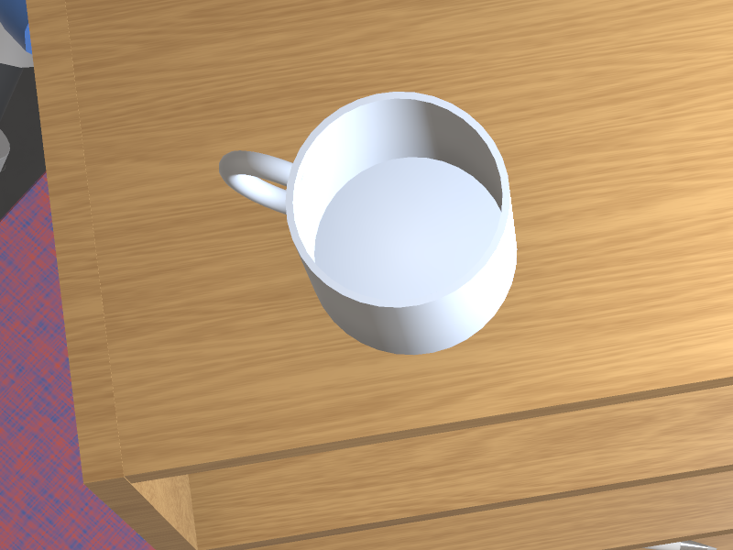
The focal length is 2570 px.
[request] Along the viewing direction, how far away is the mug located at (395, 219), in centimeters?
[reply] roughly 110.4 cm
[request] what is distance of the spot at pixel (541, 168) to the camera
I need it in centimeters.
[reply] roughly 110.8 cm
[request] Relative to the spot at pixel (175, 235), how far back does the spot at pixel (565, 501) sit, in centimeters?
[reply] roughly 37.0 cm
